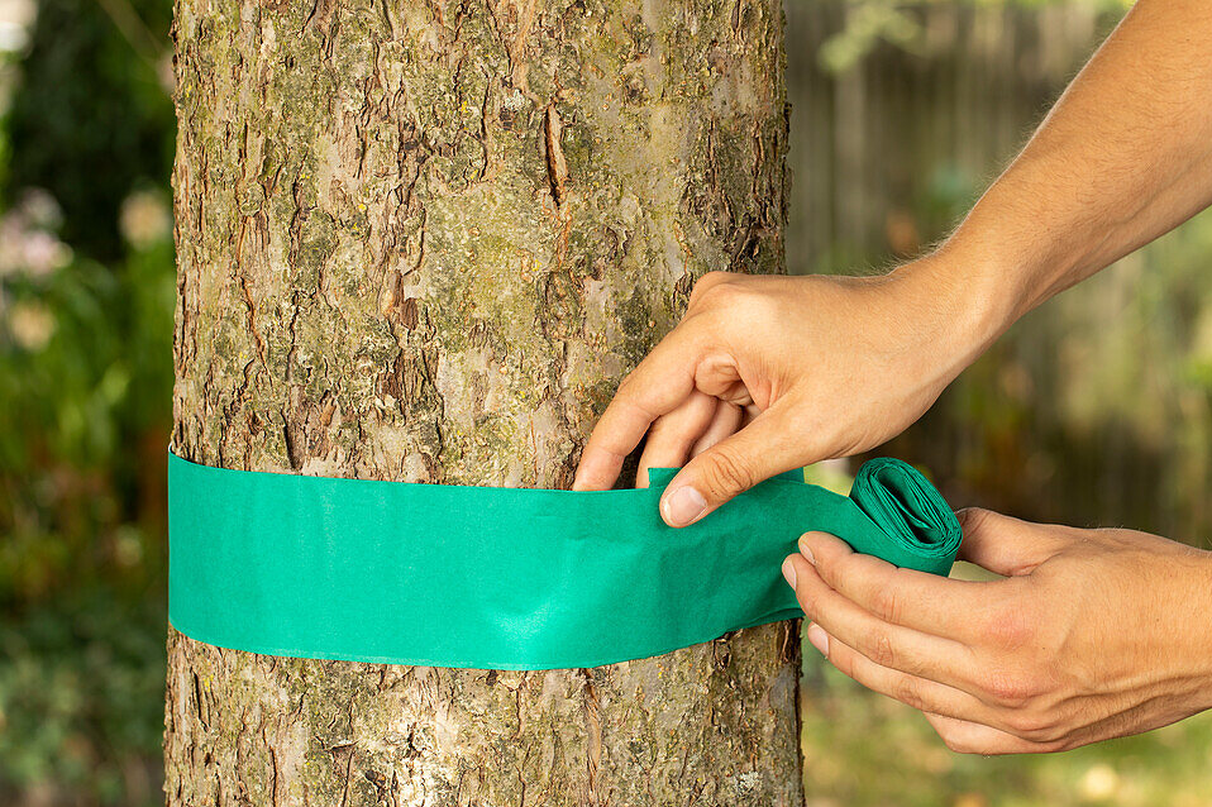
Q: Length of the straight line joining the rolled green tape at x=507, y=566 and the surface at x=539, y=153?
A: ~6 inches
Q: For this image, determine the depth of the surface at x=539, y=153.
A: ~25 inches
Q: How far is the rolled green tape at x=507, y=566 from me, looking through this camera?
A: ~25 inches
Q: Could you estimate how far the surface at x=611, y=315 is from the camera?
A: ~26 inches
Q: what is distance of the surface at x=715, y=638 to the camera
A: ~26 inches
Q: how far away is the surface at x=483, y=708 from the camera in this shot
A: ~25 inches
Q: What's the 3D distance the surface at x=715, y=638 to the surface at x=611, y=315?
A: ~5 inches
